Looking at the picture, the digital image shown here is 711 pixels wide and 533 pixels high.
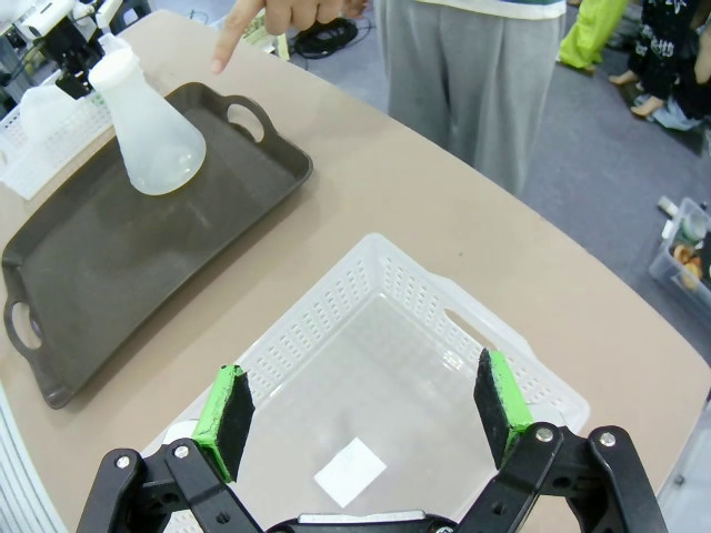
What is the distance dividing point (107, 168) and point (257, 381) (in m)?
0.39

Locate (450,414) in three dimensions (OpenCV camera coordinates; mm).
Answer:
(77, 116, 318)

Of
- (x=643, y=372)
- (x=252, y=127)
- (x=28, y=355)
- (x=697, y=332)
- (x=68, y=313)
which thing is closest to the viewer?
(x=643, y=372)

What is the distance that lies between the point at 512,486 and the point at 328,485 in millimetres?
270

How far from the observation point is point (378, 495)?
29.5 centimetres

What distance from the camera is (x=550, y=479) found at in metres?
0.08

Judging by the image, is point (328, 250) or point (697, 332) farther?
point (697, 332)

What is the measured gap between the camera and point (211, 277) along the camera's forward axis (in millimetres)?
393

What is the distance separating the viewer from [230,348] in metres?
0.36

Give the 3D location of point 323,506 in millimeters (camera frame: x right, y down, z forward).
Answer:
(-28, 190, 294)

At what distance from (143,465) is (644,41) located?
2.25 metres

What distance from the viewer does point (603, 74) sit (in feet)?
5.54

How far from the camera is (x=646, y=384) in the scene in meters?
0.31

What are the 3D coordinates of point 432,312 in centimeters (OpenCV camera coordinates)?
(6.0, 2.9, 31.7)

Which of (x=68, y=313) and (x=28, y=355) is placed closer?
(x=28, y=355)

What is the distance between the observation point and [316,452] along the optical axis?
0.31m

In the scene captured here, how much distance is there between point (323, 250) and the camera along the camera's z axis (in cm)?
39.6

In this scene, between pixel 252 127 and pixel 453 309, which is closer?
pixel 453 309

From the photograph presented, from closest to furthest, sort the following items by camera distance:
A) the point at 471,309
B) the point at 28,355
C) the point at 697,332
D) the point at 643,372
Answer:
the point at 471,309 → the point at 643,372 → the point at 28,355 → the point at 697,332

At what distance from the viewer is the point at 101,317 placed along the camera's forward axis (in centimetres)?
38.0

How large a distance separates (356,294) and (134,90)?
297 millimetres

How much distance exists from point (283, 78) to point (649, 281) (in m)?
1.40

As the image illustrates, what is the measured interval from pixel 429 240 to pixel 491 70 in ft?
1.29
